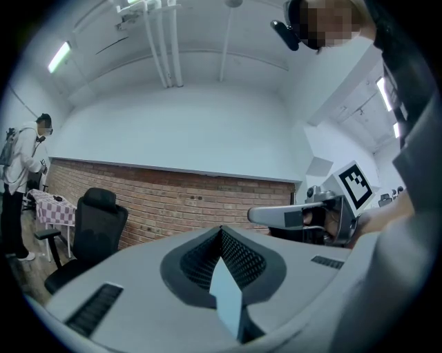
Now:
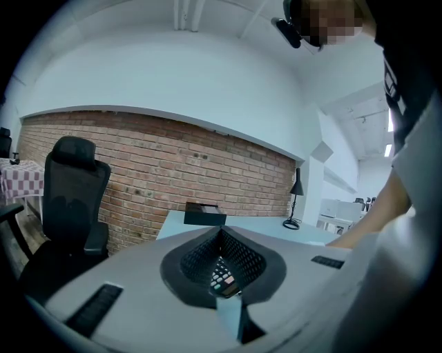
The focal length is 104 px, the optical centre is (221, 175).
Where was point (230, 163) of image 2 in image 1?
[223, 200]
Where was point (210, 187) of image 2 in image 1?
[207, 223]
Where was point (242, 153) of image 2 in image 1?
[233, 189]
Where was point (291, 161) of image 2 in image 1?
[288, 185]
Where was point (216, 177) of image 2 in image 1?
[211, 214]
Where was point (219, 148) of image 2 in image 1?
[212, 188]
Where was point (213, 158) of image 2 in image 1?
[207, 198]
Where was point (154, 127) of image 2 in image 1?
[159, 178]
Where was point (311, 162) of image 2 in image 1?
[309, 180]
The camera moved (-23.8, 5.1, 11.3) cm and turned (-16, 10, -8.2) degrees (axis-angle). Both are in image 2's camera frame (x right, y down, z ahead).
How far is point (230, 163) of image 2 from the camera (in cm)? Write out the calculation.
Same point in image 1: (223, 200)
Lens distortion: small
Corrected for the turn = (223, 200) rotated by (16, -10, 8.2) degrees = (203, 169)
Disparity in x = 203 − 230 = -27 px
Pixels from centre = 203 − 221 = -18 px
Depth = (focal length × move right − pixels from centre × move ahead) / disparity = (104 × (-23.8) − (-18) × 11.3) / (-27) = (-2475.2 − (-203.4)) / (-27) = -2271.8 / (-27) = 84.1 cm
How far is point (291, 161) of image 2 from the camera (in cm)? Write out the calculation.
Same point in image 1: (288, 185)
Lens distortion: too large to triangulate
Estimated depth ≈ 106.3 cm
